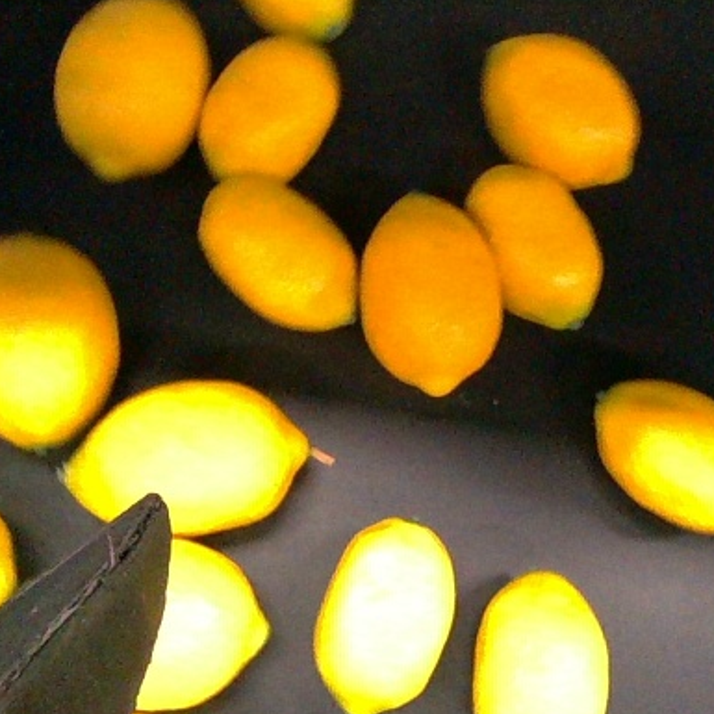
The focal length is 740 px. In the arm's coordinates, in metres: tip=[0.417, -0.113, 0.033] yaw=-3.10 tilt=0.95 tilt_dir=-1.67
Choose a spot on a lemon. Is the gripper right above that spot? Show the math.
Lemon: at (384, 616)
Where the gripper would land: (329, 623)
Offset right in the picture ≈ 0.019 m
Offset up in the picture ≈ 0.003 m
Picture right, in the arm's axes = (cos(yaw), sin(yaw)) = (cos(-3.10), sin(-3.10)) = (-0.999, -0.042)
Picture up, in the arm's axes = (-sin(yaw), cos(yaw)) = (0.042, -0.999)
Move = offset right · picture right + offset up · picture up = 0.019 · (-0.999, -0.042) + 0.003 · (0.042, -0.999) = (-0.019, -0.004) m
Goal = tip + move = (0.417, -0.113) + (-0.019, -0.004) = (0.398, -0.117) m
Distance to move = √((-0.019)² + (-0.004)²) = 0.019 m
Lined up (within 0.02 m)? 0.019 < 0.02, so yes
